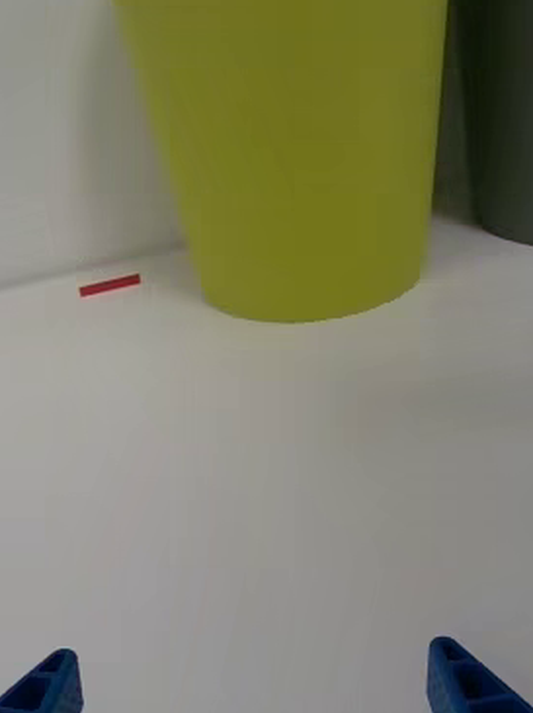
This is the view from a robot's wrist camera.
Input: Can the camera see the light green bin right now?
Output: yes
